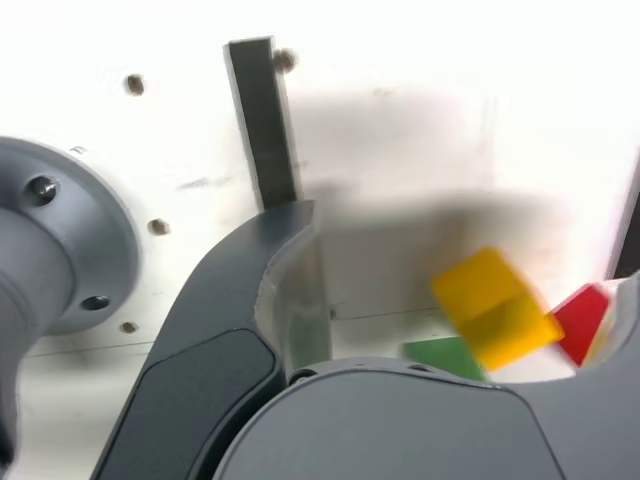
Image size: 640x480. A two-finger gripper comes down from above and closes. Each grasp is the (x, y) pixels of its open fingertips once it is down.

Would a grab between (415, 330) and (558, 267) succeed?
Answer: Yes

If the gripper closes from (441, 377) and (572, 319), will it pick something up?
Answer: No

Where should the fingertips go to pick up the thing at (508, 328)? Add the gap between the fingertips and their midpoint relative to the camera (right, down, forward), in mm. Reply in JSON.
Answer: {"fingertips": [[433, 326], [536, 265]], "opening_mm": 63, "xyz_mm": [90, 31, 212]}

